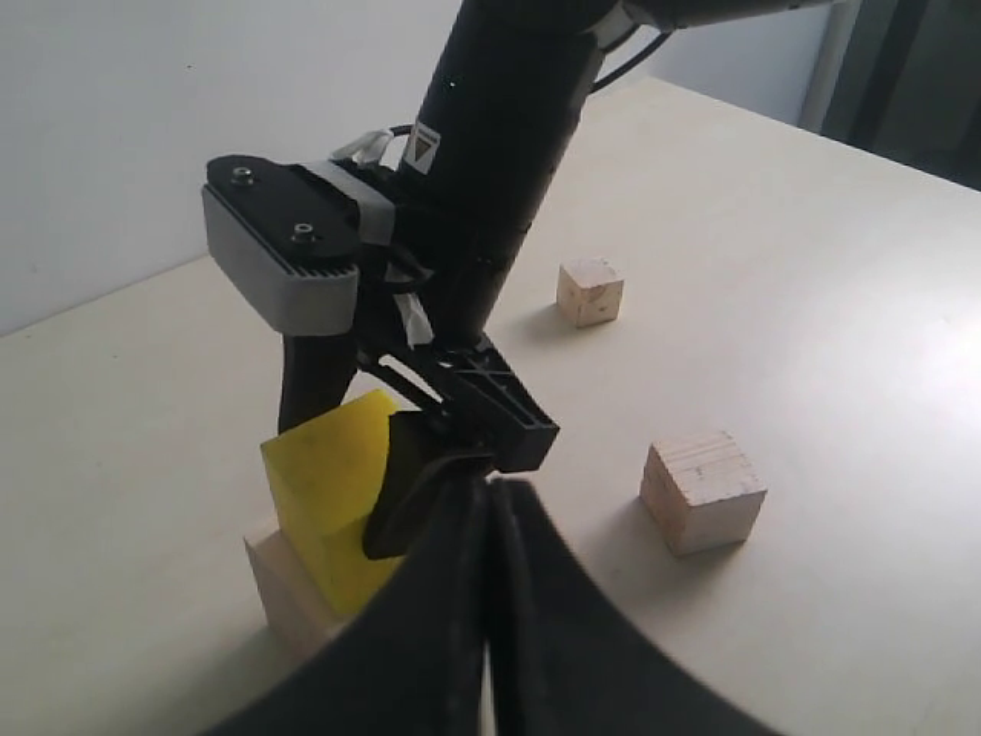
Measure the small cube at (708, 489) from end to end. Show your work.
Actual span ≈ 6.9 cm
Opposite edges: (646, 504), (758, 477)
Span in pixels = sqrt((758 - 646)^2 + (504 - 477)^2) = 115 px
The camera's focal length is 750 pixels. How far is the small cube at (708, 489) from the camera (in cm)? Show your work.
Depth = focal length * actual span / span in pixels = 750 * 6.9 / 115 = 45.0 cm
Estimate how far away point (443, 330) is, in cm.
30.3
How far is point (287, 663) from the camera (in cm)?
39.8
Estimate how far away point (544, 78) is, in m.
0.267
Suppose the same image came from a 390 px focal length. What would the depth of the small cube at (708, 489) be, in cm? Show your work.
Depth = focal length * actual span / span in pixels = 390 * 6.9 / 115 = 23.4 cm
